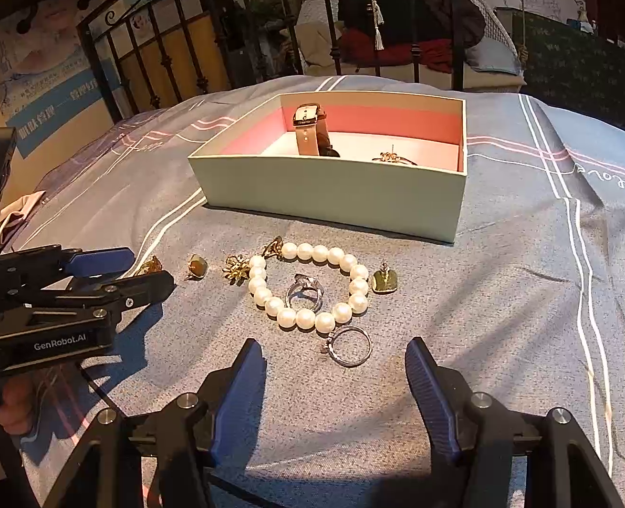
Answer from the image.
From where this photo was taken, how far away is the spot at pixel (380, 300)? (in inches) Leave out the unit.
5.6
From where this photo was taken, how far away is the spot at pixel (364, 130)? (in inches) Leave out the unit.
11.2
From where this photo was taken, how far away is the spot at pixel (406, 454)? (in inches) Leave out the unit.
3.3
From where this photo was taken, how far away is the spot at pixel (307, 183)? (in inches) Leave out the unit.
7.1
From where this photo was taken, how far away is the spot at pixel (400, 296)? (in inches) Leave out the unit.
5.5
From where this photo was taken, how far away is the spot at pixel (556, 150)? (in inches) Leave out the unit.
8.5
